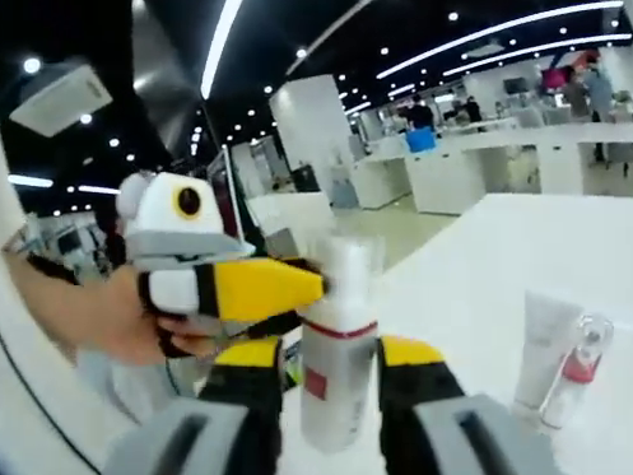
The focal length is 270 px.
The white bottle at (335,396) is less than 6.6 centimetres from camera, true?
no
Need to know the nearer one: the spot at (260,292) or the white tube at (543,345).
The spot at (260,292) is closer to the camera.
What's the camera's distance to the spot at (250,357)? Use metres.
Estimated at 0.090 metres.
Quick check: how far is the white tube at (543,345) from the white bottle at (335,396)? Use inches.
My estimate is 8.0 inches.
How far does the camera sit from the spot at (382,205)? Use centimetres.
Around 376.0 centimetres.
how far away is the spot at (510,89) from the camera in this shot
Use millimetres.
Its depth is about 3610 millimetres.
